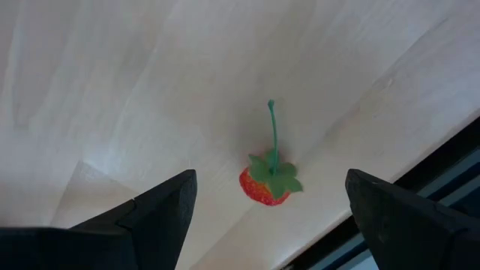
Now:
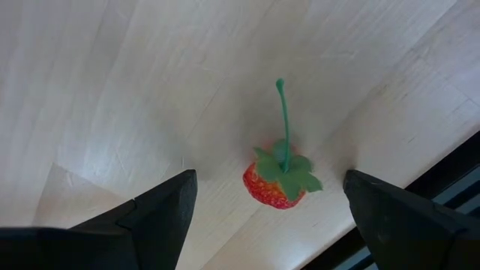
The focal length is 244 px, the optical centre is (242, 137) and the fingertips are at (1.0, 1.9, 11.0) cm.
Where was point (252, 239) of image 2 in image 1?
[246, 233]
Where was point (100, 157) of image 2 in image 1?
[119, 157]
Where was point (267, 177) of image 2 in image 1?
[258, 179]
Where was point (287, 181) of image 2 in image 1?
[274, 183]
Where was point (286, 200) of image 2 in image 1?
[273, 199]
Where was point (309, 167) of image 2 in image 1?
[294, 172]
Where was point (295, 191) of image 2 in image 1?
[280, 192]
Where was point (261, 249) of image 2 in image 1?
[254, 242]
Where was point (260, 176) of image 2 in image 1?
[253, 178]
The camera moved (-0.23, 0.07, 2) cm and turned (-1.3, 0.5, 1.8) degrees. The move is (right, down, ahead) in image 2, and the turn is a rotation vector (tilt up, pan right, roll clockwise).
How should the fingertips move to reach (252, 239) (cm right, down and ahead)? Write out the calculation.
Match in image 1: (246, 233)
Lens distortion: small
Corrected for the turn = (246, 233) rotated by (1.3, -0.5, -1.8) degrees = (247, 227)
Shift in y = 227 − 239 = -12 px
Pixels from centre = 227 − 137 = 90 px
Depth = (focal length × move down − pixels from centre × move ahead) / shift = (244 × 0.07 − 90 × 2) / (-12) = (17.08 − 180) / (-12) = -162.92 / (-12) = 13.6 cm
Right of the camera = (x − centre x) × depth / focal length = (252 − 242) × 13.6 / 244 = 0.6 cm
Down from the camera = (y − centre y) × depth / focal length = (239 − 137) × 13.6 / 244 = 5.7 cm
Offset = (right, down, depth) − fingertips = (0.6, 5.7, 13.6) − (1.0, 1.9, 11.0) = (-0.4, 3.8, 2.6) cm
Between the fingers? no
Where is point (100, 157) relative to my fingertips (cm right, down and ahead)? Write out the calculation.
Match in image 1: (119, 157)
Lens distortion: small
Corrected for the turn = (119, 157) rotated by (1.3, -0.5, -1.8) degrees = (117, 155)
Shift in x = 117 − 100 = 17 px
Pixels from centre = 117 − 242 = -125 px
Depth = (focal length × move right − pixels from centre × move ahead) / shift = (244 × (-0.23) − (-125) × 2) / 17 = (-56.12 − (-250)) / 17 = 193.88 / 17 = 11.4 cm
Right of the camera = (x − centre x) × depth / focal length = (100 − 242) × 11.4 / 244 = -6.6 cm
Down from the camera = (y − centre y) × depth / focal length = (157 − 137) × 11.4 / 244 = 0.9 cm
Offset = (right, down, depth) − fingertips = (-6.6, 0.9, 11.4) − (1.0, 1.9, 11.0) = (-7.6, -1.0, 0.4) cm
Between the fingers? no
